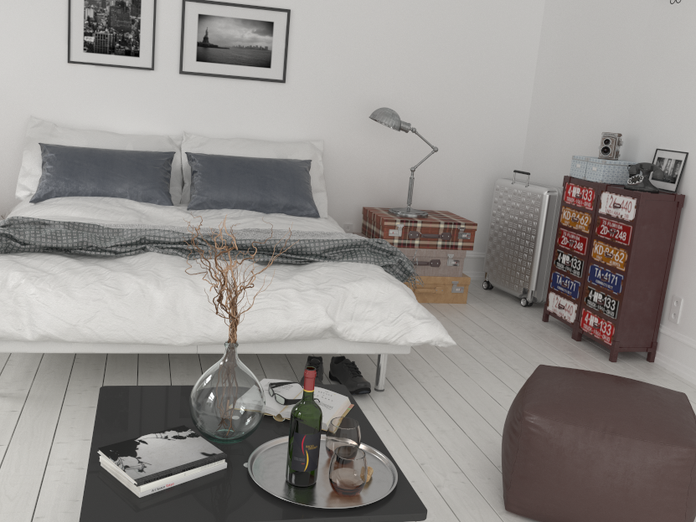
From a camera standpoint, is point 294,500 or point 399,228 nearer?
point 294,500

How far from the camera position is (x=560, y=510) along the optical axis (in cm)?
233

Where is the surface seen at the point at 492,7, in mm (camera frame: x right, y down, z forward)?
(1039, -1820, 5379)

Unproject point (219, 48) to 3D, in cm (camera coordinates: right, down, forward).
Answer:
(-86, -143, 495)

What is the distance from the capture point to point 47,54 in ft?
15.4

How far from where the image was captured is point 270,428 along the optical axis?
7.12 ft

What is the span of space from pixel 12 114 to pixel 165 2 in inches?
48.5

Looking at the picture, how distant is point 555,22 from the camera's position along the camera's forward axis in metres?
5.32

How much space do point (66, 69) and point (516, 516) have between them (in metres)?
3.89

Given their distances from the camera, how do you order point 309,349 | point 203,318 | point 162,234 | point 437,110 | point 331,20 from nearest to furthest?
point 203,318
point 309,349
point 162,234
point 331,20
point 437,110

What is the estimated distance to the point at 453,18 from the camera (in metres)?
5.32

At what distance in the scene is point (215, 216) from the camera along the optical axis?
4406 mm

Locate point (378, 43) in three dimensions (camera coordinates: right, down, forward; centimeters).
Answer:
(21, -153, 522)

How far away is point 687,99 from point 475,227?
1.48m

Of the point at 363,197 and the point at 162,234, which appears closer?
the point at 162,234

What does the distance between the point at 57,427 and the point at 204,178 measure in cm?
214

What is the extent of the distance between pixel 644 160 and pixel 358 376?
225cm

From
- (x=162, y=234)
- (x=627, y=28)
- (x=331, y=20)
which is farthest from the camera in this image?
(x=331, y=20)

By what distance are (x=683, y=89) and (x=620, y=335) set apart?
1.36 metres

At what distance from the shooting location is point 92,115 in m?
4.84

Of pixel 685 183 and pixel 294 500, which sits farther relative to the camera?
pixel 685 183

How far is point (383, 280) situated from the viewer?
10.7ft

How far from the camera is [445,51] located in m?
5.36
